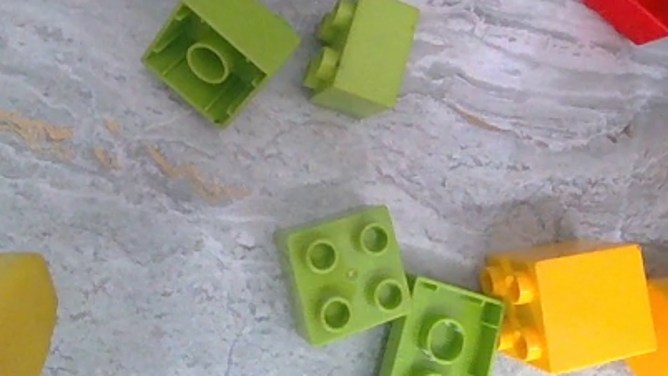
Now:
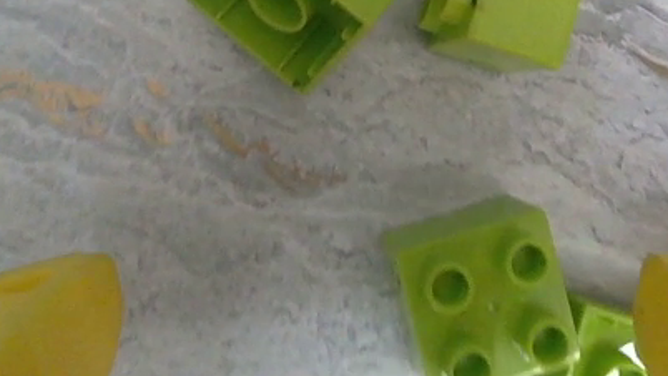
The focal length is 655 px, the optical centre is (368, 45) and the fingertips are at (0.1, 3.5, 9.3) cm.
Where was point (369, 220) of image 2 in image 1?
[266, 223]
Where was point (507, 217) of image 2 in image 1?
[362, 212]
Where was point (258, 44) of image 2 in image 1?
[191, 92]
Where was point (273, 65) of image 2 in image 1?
[201, 108]
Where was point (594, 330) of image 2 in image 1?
[422, 294]
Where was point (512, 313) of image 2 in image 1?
[365, 275]
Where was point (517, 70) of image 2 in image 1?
[370, 116]
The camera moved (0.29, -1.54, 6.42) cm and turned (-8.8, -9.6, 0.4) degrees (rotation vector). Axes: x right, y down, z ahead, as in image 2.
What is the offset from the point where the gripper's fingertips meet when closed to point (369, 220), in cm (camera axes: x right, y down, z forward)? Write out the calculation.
Match in image 1: (266, 223)
Lens distortion: small
With the camera's turn undone = (266, 223) rotated by (8.8, 9.6, -0.4) degrees = (379, 117)
Parallax in y = 117 - 220 = -103 px
Pixels from centre = 117 - 45 = 72 px
Depth = (focal length × move down - pixels from centre × move ahead) / parallax = (655 × (-1.54) - 72 × 6.42) / (-103) = (-1008.7 - 462.24) / (-103) = -1470.94 / (-103) = 14.3 cm
Right of the camera = (x - centre x) × depth / focal length = (369 - 368) × 14.3 / 655 = 0.0 cm
Down from the camera = (y - centre y) × depth / focal length = (220 - 45) × 14.3 / 655 = 3.8 cm
Offset = (right, down, depth) - fingertips = (0.0, 3.8, 14.3) - (0.1, 3.5, 9.3) = (-0.1, 0.3, 5.0) cm
If I closed now, would that point be between the fingertips? no
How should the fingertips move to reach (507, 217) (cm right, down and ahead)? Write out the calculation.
Match in image 1: (362, 212)
Lens distortion: small
With the camera's turn undone = (362, 212) rotated by (8.8, 9.6, -0.4) degrees = (472, 109)
Parallax in y = 109 - 217 = -108 px
Pixels from centre = 109 - 45 = 64 px
Depth = (focal length × move down - pixels from centre × move ahead) / parallax = (655 × (-1.54) - 64 × 6.42) / (-108) = (-1008.7 - 410.88) / (-108) = -1419.58 / (-108) = 13.1 cm
Right of the camera = (x - centre x) × depth / focal length = (507 - 368) × 13.1 / 655 = 2.8 cm
Down from the camera = (y - centre y) × depth / focal length = (217 - 45) × 13.1 / 655 = 3.4 cm
Offset = (right, down, depth) - fingertips = (2.8, 3.4, 13.1) - (0.1, 3.5, 9.3) = (2.7, -0.1, 3.8) cm
If I closed now, would that point be between the fingertips? no
